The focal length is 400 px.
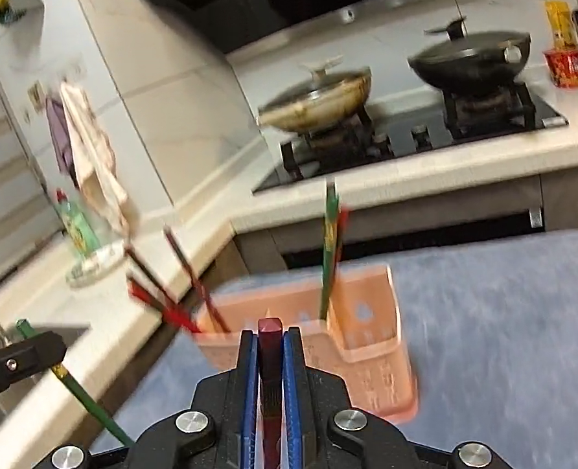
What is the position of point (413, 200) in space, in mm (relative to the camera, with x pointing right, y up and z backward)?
(244, 67, -760)

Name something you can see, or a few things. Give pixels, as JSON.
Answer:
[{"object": "dark red chopstick", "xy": [272, 456]}]

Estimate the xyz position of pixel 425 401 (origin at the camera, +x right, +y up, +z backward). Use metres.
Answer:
(0.139, -0.167, -0.365)

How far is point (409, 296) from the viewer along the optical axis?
0.525 m

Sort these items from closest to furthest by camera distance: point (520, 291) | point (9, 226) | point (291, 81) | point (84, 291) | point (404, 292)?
point (520, 291)
point (404, 292)
point (84, 291)
point (9, 226)
point (291, 81)

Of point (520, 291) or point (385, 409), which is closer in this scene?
point (385, 409)

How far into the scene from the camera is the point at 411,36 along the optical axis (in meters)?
1.098

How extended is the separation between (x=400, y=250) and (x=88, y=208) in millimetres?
866

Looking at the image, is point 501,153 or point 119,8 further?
point 119,8

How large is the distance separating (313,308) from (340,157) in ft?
2.193

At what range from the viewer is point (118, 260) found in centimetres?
92.4

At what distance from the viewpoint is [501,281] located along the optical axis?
0.471 m

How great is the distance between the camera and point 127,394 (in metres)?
0.596

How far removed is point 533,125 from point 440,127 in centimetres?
25.3

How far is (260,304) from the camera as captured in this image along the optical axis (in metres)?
0.392

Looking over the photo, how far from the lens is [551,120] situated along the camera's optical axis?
67.8 centimetres

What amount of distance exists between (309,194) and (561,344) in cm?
59.8

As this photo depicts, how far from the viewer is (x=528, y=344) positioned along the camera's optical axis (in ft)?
1.199
